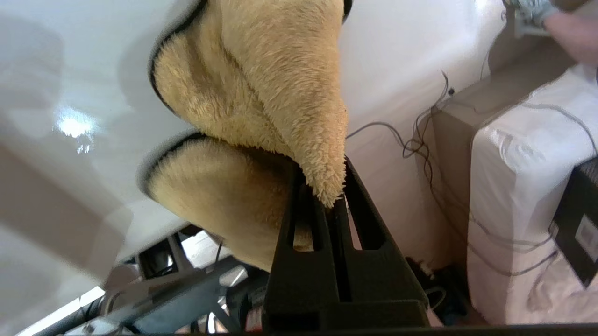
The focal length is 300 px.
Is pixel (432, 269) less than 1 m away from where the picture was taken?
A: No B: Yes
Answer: A
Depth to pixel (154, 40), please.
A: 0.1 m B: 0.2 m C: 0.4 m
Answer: B
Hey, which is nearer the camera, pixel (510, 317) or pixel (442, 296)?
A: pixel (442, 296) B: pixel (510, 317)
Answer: B
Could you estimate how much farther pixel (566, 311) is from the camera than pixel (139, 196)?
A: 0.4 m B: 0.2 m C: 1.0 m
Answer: C
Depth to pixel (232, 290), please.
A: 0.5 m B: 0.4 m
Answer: B
